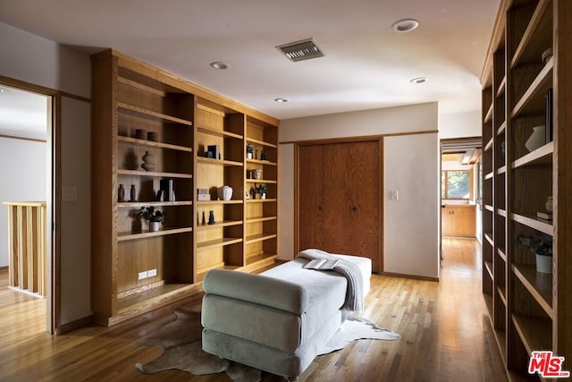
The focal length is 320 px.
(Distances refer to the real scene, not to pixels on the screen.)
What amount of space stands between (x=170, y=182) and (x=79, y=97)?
116 cm

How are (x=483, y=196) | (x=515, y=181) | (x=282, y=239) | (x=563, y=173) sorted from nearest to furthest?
(x=563, y=173) < (x=515, y=181) < (x=483, y=196) < (x=282, y=239)

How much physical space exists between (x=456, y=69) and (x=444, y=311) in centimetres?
244

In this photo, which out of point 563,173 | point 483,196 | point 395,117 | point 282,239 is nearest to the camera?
point 563,173

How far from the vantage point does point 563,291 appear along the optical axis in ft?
4.00

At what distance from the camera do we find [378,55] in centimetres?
289

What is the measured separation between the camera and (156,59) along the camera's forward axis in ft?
9.87

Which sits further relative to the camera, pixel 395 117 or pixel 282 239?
pixel 282 239

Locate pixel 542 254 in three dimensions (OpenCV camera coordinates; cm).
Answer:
(147, 36, 182)

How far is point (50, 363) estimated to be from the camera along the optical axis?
7.23 ft

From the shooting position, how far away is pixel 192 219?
371cm

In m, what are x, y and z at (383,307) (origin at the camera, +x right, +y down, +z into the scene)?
(1.02, 1.21, 3.32)

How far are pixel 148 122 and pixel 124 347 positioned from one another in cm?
226

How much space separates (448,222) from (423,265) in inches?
203

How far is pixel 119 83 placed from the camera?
3209 mm

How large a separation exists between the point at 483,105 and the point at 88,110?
400cm

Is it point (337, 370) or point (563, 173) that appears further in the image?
point (337, 370)

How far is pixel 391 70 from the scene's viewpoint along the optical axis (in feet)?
10.6

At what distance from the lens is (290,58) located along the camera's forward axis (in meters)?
2.94

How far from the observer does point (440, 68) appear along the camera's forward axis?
320cm

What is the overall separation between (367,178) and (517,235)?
277cm

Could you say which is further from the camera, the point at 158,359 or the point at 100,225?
the point at 100,225

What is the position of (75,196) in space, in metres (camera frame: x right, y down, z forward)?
(-1.83, 0.05, 2.78)
